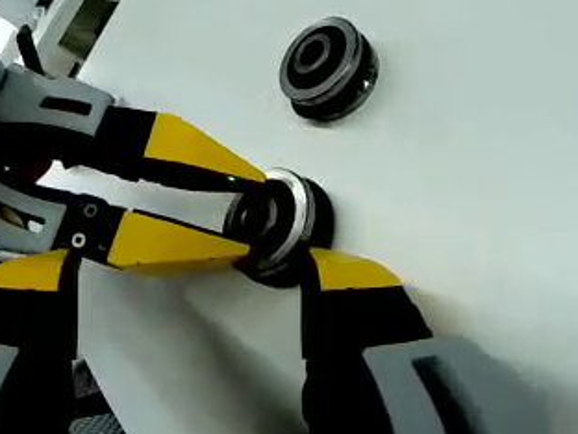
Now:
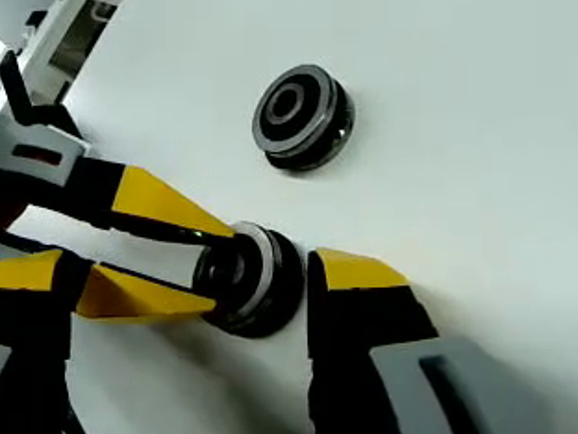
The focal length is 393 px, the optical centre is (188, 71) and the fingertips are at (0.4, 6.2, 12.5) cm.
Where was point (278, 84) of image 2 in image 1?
[305, 35]
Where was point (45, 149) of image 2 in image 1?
[74, 100]
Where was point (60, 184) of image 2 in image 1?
[90, 134]
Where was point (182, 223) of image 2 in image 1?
[215, 168]
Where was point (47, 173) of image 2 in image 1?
[76, 123]
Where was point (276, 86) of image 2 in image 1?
[304, 37]
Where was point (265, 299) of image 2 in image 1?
[297, 245]
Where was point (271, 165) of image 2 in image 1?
[297, 114]
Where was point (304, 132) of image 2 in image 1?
[330, 81]
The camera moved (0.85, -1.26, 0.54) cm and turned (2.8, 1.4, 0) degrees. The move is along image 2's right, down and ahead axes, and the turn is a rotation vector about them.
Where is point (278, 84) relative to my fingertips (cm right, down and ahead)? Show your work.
Same point in image 1: (305, 35)
Lens distortion: small
With the camera's turn undone = (305, 35) rotated by (-2.8, -1.4, 0) degrees = (294, 54)
Disparity in y = 54 − 84 = -30 px
Pixels from centre = 54 − 71 = -17 px
Depth = (focal length × move down − pixels from centre × move ahead) / disparity = (393 × (-1.26) − (-17) × 0.54) / (-30) = (-495.18 − (-9.18)) / (-30) = -486 / (-30) = 16.2 cm
Right of the camera = (x − centre x) × depth / focal length = (278 − 188) × 16.2 / 393 = 3.7 cm
Down from the camera = (y − centre y) × depth / focal length = (84 − 71) × 16.2 / 393 = 0.5 cm
From the fingertips = (right, down, depth) − fingertips = (3.7, 0.5, 16.2) − (0.4, 6.2, 12.5) = (3.3, -5.7, 3.7) cm
Between the fingers? no
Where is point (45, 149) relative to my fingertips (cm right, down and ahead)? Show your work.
Same point in image 1: (74, 100)
Lens distortion: too large to triangulate
Estimated depth ≈ 15.8 cm
Right of the camera ≈ -6.1 cm
Down from the camera ≈ 3.3 cm
From the fingertips = (right, down, depth) − fingertips = (-6.1, 3.3, 15.8) − (0.4, 6.2, 12.5) = (-6.5, -2.9, 3.3) cm
Between the fingers? no
